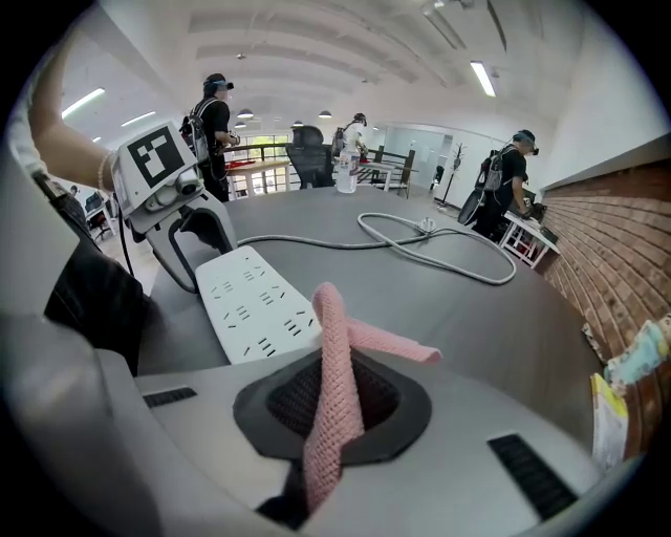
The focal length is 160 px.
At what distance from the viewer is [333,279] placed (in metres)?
0.217

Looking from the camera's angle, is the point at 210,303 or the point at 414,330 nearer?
the point at 210,303

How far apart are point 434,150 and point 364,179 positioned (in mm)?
2583

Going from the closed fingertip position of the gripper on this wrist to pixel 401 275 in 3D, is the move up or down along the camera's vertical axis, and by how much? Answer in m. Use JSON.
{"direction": "up", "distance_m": 0.039}

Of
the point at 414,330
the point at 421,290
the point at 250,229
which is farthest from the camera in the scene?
the point at 250,229

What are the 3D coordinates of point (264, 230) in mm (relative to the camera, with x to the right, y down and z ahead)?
(-157, -77, 316)

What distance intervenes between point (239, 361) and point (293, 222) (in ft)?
1.008

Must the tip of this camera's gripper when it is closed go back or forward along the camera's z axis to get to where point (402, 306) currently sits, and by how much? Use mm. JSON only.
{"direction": "forward", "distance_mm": 81}

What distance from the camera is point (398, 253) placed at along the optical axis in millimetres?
285

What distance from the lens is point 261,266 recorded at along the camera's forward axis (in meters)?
0.180

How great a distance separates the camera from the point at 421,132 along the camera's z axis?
12.177 feet

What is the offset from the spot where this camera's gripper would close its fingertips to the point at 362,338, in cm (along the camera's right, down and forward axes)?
(2.7, 0.7, 1.7)

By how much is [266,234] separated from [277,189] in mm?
3307

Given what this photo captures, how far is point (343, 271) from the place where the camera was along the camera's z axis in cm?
23.2

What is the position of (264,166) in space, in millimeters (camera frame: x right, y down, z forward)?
(-748, -1022, 1369)

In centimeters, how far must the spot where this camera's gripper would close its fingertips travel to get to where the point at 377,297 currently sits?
10.9

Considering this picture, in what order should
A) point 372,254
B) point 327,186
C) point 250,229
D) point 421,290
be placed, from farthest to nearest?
point 327,186 > point 250,229 > point 372,254 > point 421,290

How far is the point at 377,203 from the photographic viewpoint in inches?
20.32

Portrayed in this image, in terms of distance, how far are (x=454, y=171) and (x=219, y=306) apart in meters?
5.495

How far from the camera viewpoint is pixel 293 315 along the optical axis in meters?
0.135

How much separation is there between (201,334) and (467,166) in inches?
214.12

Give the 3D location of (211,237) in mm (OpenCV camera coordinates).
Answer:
(-199, -45, 207)

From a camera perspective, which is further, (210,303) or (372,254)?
(372,254)

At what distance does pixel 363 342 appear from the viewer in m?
0.121

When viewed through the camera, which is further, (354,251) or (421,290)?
(354,251)

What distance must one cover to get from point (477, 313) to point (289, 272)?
0.282 m

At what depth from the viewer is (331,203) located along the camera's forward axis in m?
0.472
